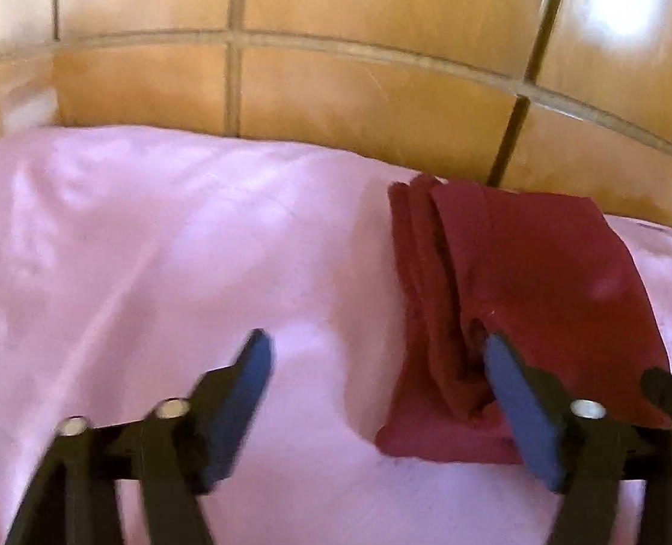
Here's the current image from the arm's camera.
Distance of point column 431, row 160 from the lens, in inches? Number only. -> 19.1
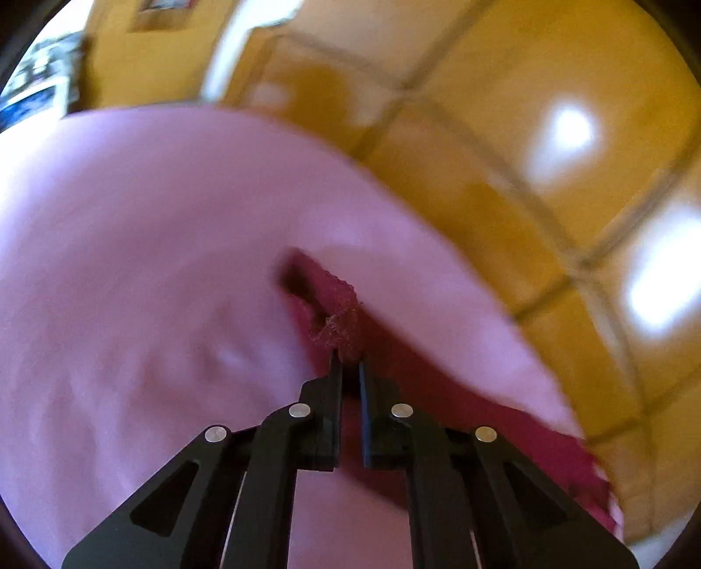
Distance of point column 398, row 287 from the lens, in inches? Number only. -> 10.0
